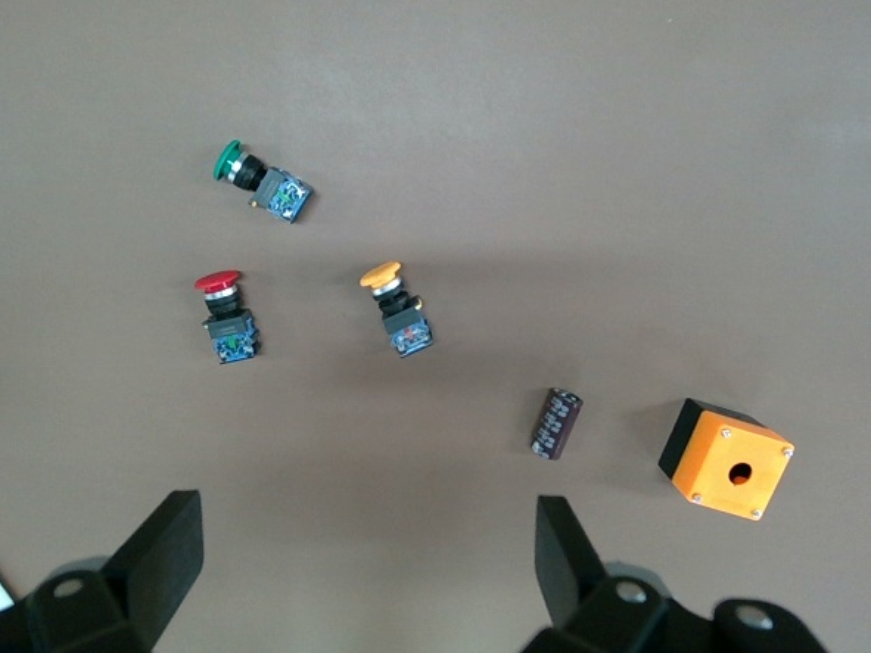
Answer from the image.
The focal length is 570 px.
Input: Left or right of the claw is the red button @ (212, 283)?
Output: Left
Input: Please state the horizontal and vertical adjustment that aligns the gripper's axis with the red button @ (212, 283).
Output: Left by 157 mm, then up by 37 mm
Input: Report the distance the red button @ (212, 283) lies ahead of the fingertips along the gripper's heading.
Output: About 335 mm
